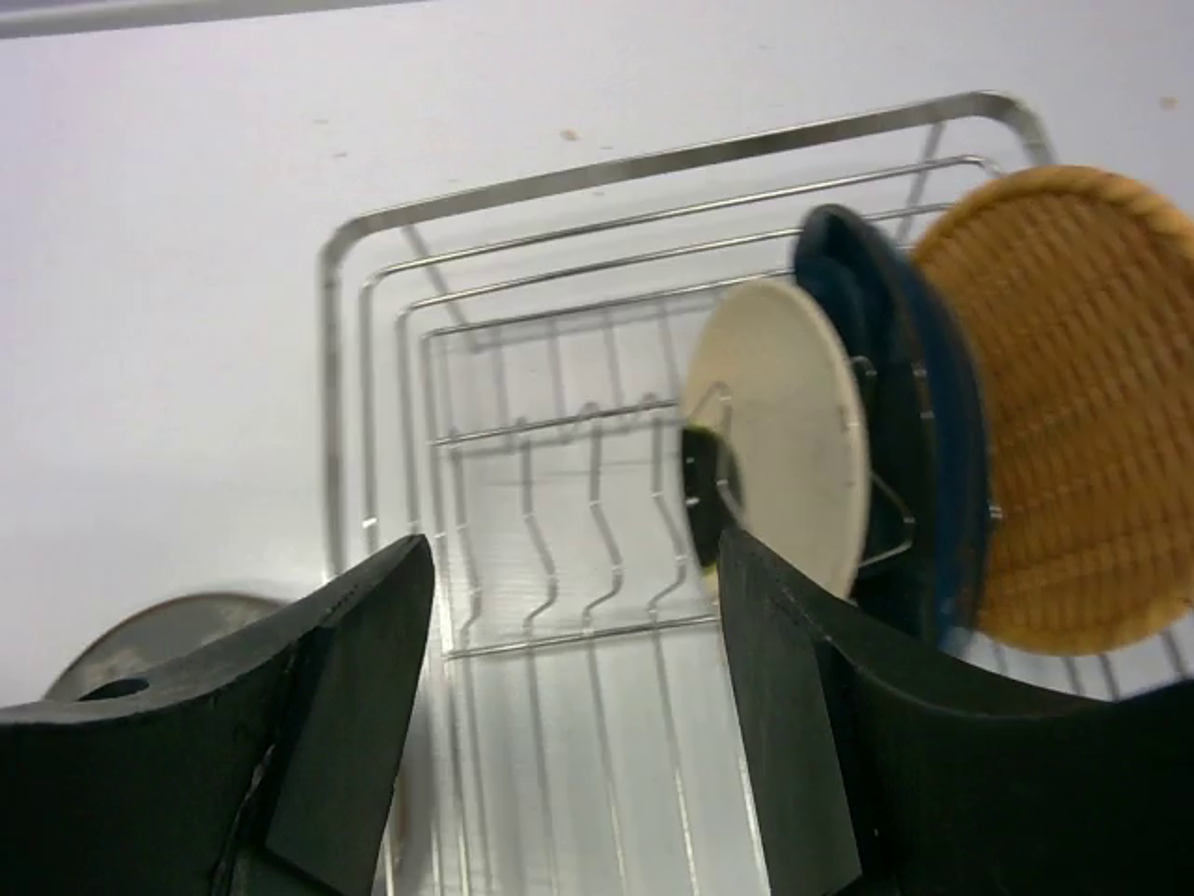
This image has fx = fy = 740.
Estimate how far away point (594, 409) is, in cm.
40.1
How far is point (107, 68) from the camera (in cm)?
51.8
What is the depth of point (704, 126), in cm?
44.4
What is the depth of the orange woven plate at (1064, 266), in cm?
25.6
